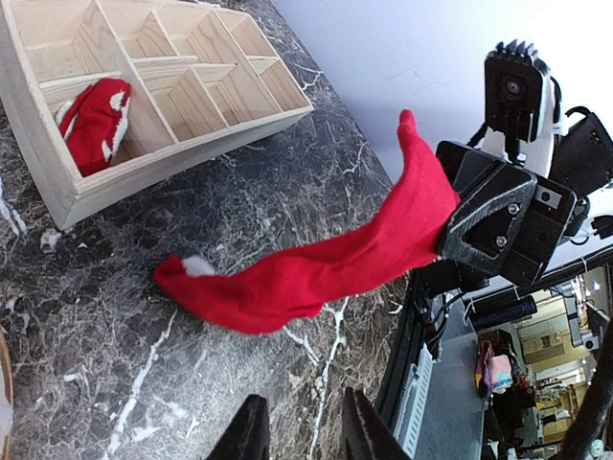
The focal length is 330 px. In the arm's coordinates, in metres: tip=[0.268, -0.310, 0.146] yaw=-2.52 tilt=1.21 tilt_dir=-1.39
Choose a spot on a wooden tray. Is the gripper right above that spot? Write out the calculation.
Wooden tray: at (186, 109)
Where the gripper would land: (138, 402)
Error right in the image: about -0.024 m (measured in the arm's xy plane; from this camera angle, the point appears right of the landing spot)
Error up in the image: about 0.240 m
Image right, in the arm's axes = (cos(yaw), sin(yaw)) = (cos(-2.52), sin(-2.52)) = (-0.813, -0.582)
Image up, in the arm's axes = (-sin(yaw), cos(yaw)) = (0.582, -0.813)
Move = error right * image right + error up * image up = -0.024 * (-0.813, -0.582) + 0.240 * (0.582, -0.813) = (0.159, -0.181) m
New position = tip + move = (0.268, -0.310) + (0.159, -0.181) = (0.427, -0.491) m
Length of the move = sqrt(0.159^2 + (-0.181)^2) = 0.241 m
Lined up (within 0.02 m)? 0.241 >= 0.02, so no
